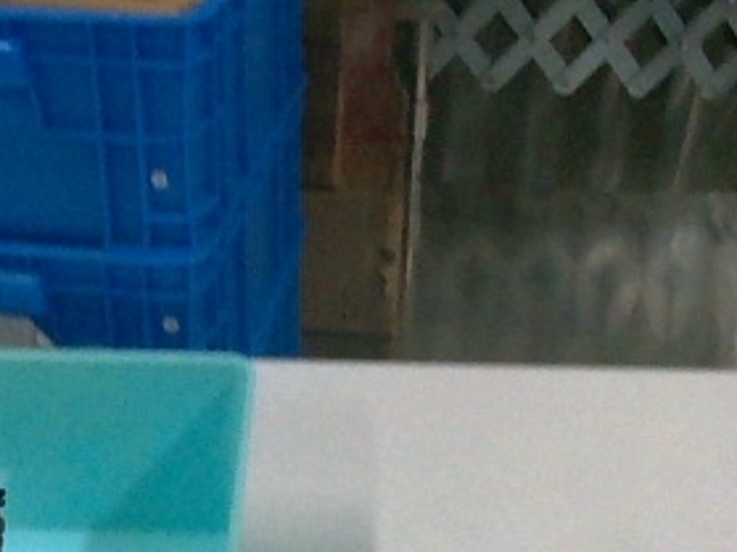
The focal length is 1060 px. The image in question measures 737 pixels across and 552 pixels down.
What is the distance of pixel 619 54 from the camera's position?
5.114 ft

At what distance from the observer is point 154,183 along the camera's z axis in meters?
0.67

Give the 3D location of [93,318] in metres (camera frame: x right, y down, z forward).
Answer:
(-0.186, 0.030, 0.715)

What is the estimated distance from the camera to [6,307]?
70.3 centimetres

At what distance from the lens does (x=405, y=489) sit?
563 mm

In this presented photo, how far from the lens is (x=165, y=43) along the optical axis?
625 mm

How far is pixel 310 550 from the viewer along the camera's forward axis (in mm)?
517

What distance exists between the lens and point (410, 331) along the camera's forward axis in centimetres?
123.7

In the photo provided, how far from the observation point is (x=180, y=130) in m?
0.66

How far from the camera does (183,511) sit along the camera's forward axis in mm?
512

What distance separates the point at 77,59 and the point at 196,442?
26.7cm

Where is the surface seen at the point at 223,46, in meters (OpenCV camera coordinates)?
(-0.095, -0.149, 0.689)

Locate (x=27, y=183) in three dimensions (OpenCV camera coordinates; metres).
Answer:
(-0.221, -0.059, 0.682)
